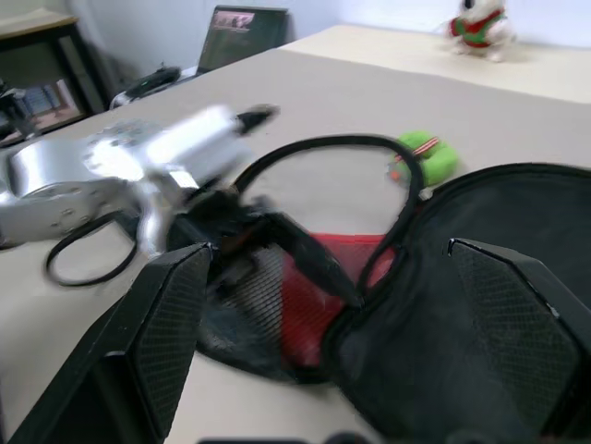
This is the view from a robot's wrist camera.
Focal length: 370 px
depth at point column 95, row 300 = 28.4 cm
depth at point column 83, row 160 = 23.2 cm
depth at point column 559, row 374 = 6.3 cm
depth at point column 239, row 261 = 22.3 cm
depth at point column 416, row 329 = 21.8 cm
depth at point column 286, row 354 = 21.1 cm
